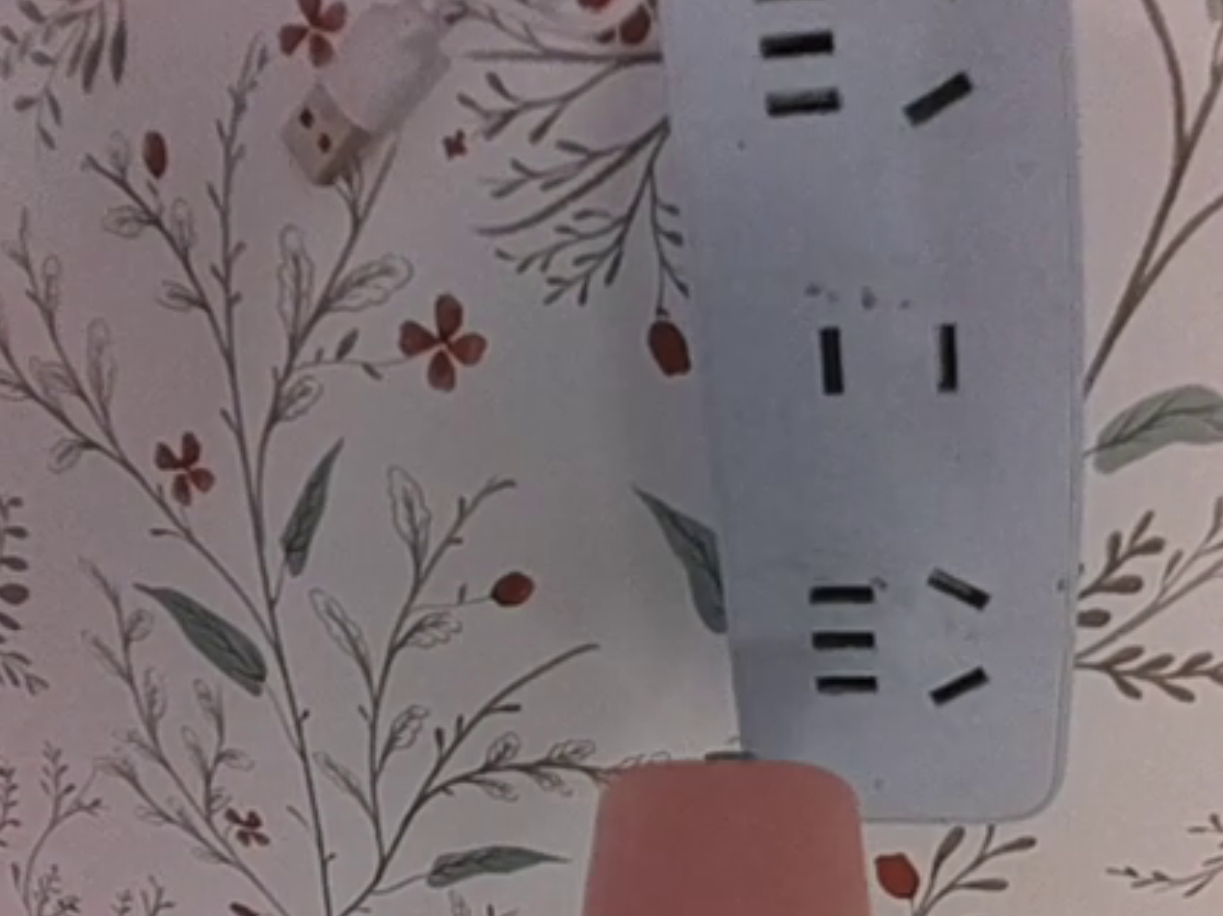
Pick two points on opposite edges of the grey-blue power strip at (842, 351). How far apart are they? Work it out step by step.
Actual size: about 4.3 cm
Edges: (694, 360), (1081, 339)
Apparent size = sqrt((1081 - 694)^2 + (360 - 339)^2) = 388 px
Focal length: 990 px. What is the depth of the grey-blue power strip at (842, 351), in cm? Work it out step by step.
Depth = focal length * actual size / apparent size = 990 * 4.3 / 388 = 11.0 cm
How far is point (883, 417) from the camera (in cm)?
10.9
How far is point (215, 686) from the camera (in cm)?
18.7
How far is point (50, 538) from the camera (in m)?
0.181
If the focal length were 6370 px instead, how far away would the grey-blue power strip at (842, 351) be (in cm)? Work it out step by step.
Depth = focal length * actual size / apparent size = 6370 * 4.3 / 388 = 70.6 cm
